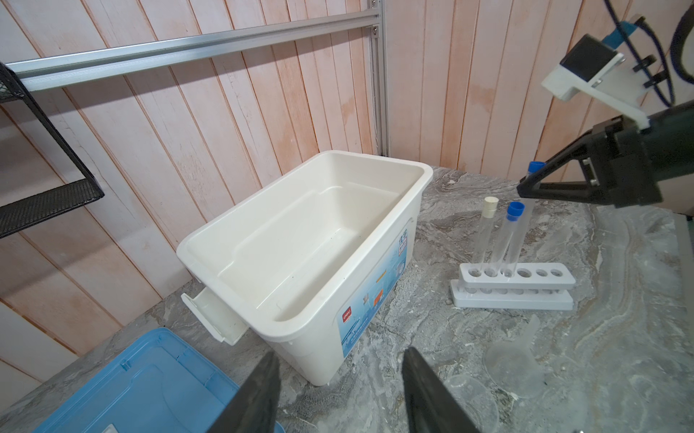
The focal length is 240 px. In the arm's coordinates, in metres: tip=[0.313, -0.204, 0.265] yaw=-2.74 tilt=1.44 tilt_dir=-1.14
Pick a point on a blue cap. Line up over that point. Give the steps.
Blue cap: at (517, 206)
Spot straight below the gripper: below the picture
Error right in the picture ≈ 0.200 m
Error up in the picture ≈ 0.197 m
Picture right, in the arm's axes = (cos(yaw), sin(yaw)) = (cos(-2.74), sin(-2.74)) = (-0.920, -0.391)
Picture up, in the arm's axes = (-sin(yaw), cos(yaw)) = (0.391, -0.920)
Move = error right × picture right + error up × picture up = 0.200 × (-0.920, -0.391) + 0.197 × (0.391, -0.920) = (-0.107, -0.259) m
Target = tip + move = (0.313, -0.204) + (-0.107, -0.259) = (0.206, -0.463) m
Length of the move = √((-0.107)² + (-0.259)²) = 0.280 m
Lined up before the move (within 0.02 m)? 0.280 ≥ 0.02, so no
